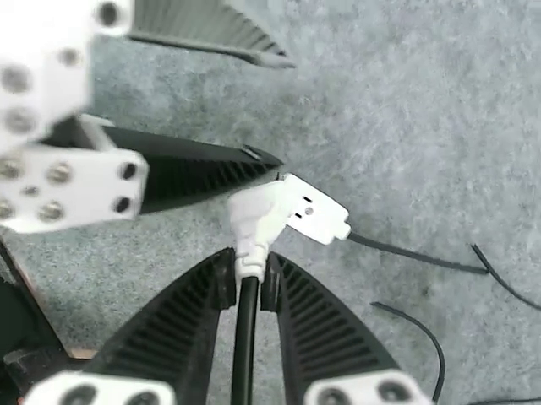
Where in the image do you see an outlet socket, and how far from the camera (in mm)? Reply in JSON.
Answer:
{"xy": [319, 214], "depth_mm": 252}

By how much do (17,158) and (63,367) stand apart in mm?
235

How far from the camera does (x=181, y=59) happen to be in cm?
24.1

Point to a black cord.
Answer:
[243,337]

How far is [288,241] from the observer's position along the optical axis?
0.273 m

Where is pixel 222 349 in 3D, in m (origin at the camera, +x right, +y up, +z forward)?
(-0.041, -0.108, 0.281)

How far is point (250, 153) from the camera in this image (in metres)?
0.146

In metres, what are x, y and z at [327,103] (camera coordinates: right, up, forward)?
(0.034, 0.068, 0.260)

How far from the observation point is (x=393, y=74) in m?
0.263

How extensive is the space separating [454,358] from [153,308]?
29.6cm

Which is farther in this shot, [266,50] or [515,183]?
[515,183]

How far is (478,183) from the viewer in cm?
28.8

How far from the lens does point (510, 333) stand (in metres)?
0.316

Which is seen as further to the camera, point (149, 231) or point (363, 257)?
point (363, 257)

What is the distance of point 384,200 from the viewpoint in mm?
278

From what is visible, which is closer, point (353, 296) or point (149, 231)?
point (149, 231)

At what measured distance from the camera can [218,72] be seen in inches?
9.66

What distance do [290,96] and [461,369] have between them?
0.260m

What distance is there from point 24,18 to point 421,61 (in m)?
0.250
